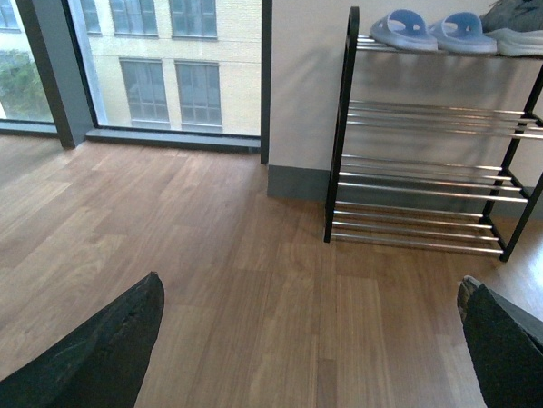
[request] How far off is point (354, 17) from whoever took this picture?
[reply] About 76.0 centimeters
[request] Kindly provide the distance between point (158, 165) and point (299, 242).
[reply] About 73.4 centimeters
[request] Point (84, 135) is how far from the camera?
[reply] About 157.9 centimeters
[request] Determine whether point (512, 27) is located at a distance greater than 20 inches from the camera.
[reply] Yes
